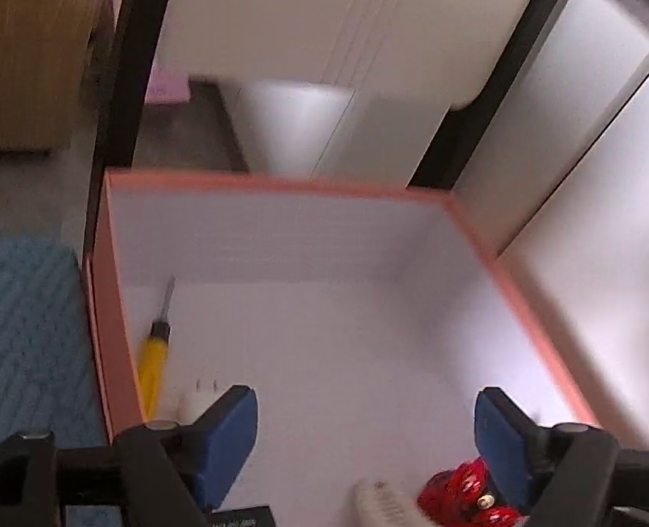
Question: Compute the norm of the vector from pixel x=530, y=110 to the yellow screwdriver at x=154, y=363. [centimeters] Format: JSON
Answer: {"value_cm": 38.6}

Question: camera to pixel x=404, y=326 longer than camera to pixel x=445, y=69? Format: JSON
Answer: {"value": true}

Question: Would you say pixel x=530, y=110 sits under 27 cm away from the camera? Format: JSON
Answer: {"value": false}

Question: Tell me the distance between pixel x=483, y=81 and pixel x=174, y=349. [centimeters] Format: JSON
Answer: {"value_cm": 34.2}

